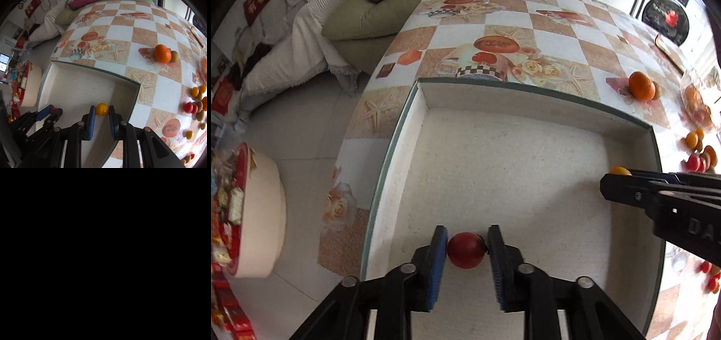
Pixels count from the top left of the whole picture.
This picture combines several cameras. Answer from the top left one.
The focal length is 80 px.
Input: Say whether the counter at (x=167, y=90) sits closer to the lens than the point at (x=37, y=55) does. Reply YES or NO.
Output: YES
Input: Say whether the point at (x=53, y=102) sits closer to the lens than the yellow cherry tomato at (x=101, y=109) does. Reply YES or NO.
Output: NO
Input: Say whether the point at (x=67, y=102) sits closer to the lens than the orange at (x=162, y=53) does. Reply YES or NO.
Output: NO
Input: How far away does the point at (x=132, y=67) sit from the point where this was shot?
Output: 14.2cm
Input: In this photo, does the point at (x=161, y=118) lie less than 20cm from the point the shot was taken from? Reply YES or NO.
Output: YES
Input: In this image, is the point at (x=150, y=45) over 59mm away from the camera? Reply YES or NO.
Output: YES
